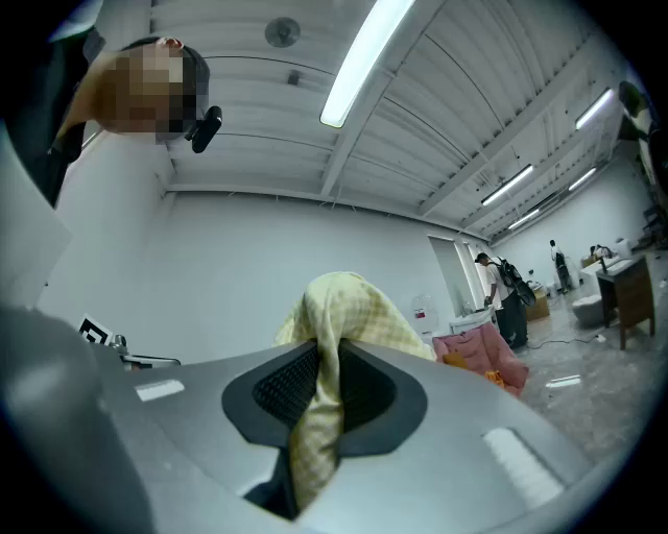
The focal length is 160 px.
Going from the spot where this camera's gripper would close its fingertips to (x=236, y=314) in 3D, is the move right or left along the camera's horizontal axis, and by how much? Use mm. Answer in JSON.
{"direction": "left", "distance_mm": 815}

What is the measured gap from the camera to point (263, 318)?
1263 mm

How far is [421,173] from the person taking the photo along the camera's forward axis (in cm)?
189.2

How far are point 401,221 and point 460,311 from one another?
1.964 metres

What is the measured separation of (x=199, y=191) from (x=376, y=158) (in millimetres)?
2175

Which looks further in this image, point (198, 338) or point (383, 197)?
point (383, 197)

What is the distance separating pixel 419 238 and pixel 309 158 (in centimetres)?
218.9

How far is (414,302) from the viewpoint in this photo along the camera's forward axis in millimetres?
1720

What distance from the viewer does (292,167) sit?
1.623 metres

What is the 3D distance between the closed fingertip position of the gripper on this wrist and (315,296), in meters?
0.031

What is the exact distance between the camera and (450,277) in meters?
2.603

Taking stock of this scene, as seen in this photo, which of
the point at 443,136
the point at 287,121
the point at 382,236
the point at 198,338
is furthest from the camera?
the point at 382,236

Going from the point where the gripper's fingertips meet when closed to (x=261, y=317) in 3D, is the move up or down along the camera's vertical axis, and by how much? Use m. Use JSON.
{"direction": "down", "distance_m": 0.408}

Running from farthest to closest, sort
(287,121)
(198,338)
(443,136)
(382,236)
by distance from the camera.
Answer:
(382,236) > (443,136) > (287,121) > (198,338)

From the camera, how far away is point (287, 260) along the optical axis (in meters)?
1.569

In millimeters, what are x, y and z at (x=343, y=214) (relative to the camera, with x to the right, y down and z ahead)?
(148, -695, 2138)

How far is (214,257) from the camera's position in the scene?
130.1 cm

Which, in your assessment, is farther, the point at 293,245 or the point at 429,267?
the point at 429,267

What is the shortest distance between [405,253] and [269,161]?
85.95 inches

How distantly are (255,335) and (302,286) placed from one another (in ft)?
2.016

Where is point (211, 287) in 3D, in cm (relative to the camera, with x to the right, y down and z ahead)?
(-107.7, 20.5, 119.1)

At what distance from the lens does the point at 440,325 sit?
76.87 inches

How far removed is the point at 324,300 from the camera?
112 mm

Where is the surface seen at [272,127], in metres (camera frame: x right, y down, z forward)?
(-0.564, -1.279, 1.154)

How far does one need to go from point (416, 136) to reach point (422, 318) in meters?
2.056

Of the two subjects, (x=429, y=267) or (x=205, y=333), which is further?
(x=429, y=267)

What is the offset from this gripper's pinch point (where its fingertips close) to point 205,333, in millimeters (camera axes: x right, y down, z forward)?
(-1040, 512, 917)
